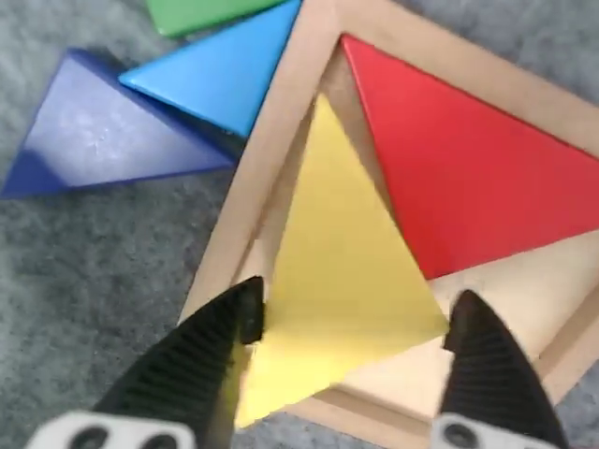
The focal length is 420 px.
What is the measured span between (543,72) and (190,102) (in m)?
0.090

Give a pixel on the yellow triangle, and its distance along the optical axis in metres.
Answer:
(346, 271), 0.107 metres

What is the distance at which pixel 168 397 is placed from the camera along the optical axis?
0.082m

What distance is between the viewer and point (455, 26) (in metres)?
0.106

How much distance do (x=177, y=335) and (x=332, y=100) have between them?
0.068 metres

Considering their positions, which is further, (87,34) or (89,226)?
(89,226)

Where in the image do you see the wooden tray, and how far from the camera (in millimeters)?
(281,178), 114 millimeters

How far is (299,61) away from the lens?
10.1 centimetres

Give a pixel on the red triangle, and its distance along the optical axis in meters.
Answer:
(468, 159), 0.109 meters

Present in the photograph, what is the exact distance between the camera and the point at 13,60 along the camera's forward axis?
111 mm

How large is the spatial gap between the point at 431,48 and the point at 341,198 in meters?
0.041

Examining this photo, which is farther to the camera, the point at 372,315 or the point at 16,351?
the point at 16,351

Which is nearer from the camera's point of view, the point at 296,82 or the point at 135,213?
the point at 296,82

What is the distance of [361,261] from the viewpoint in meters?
0.106

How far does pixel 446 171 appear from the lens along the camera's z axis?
4.36 inches

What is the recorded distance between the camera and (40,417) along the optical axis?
159mm

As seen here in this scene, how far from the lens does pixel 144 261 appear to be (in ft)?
0.436

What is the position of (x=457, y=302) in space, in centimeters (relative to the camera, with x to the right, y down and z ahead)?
(3.9, 2.1, 11.2)

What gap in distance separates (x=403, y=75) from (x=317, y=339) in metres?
0.069

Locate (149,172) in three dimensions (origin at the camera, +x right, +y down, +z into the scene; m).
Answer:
(-0.042, -0.014, 0.112)
